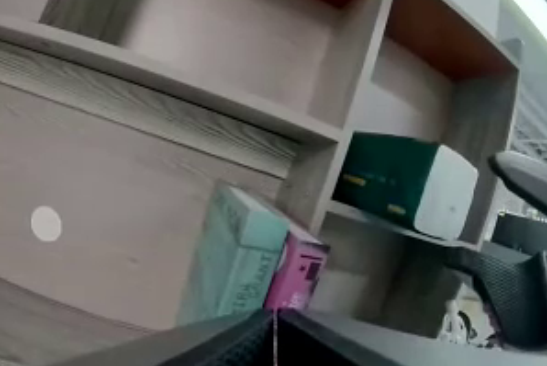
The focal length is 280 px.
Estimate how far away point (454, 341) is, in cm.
28.2
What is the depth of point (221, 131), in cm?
34.4
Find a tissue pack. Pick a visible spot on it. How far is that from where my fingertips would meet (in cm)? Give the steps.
Where the fingertips would meet: at (294, 307), depth ≈ 11.0 cm
Tissue pack: at (413, 183), depth ≈ 20.9 cm
Forward = object depth − fingertip depth = 20.9 − 11.0 = 9.9 cm
Right of the fingertips ≈ 10.4 cm
Down from the fingertips ≈ -5.1 cm
Distance = √(forward² + right² + down²) = √(9.9² + 10.4² + (-5.1)²) = 15.2 cm
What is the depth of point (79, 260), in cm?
32.7
